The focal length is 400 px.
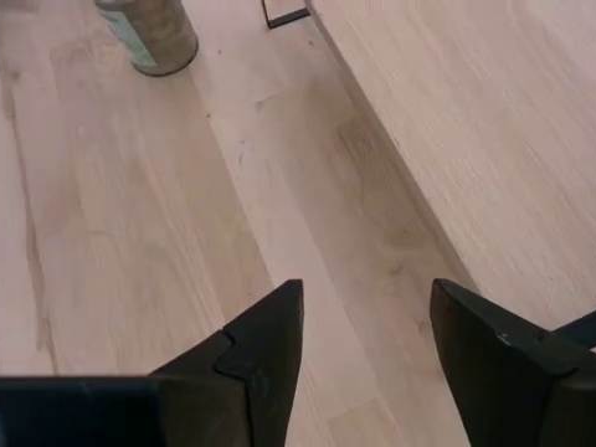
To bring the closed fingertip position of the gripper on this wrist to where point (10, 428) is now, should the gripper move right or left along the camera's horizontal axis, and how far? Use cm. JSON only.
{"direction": "left", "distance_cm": 4.5}

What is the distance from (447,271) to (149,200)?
0.919ft

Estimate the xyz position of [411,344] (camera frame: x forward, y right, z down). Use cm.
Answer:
(31.1, 9.0, 9.6)

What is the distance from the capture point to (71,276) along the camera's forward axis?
37.2 centimetres

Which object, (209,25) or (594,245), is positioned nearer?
(594,245)

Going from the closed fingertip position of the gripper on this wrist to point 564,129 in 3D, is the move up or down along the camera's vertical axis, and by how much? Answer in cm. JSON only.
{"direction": "up", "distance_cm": 6.9}

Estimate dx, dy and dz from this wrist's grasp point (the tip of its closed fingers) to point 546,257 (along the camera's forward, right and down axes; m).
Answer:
(0.070, 0.097, -0.003)

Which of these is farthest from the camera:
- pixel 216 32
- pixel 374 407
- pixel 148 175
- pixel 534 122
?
pixel 216 32

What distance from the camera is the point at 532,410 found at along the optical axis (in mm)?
59

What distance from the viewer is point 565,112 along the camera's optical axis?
205mm

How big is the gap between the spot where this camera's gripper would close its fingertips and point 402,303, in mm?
231

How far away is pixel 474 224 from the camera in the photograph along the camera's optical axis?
18.9 cm

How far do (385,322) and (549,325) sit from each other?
0.531 feet

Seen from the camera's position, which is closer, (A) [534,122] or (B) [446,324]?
(B) [446,324]

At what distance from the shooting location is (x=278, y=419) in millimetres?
79

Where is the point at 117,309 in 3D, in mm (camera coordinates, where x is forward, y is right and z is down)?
(354, -154, 74)

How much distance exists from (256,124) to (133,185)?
13.3cm

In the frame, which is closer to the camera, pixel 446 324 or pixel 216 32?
pixel 446 324

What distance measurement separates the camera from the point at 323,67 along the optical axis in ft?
1.40

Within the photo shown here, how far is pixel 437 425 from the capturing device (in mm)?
287

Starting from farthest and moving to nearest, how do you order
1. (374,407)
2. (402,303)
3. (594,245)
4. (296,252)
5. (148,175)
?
1. (148,175)
2. (296,252)
3. (402,303)
4. (374,407)
5. (594,245)

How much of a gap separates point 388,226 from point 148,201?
0.23 m

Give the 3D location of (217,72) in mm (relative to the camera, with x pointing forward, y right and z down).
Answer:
(443, -86, -164)

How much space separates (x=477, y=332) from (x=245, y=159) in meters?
0.34

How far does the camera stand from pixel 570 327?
16.3cm

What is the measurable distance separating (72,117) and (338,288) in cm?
33.8

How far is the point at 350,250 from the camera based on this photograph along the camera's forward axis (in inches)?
13.65
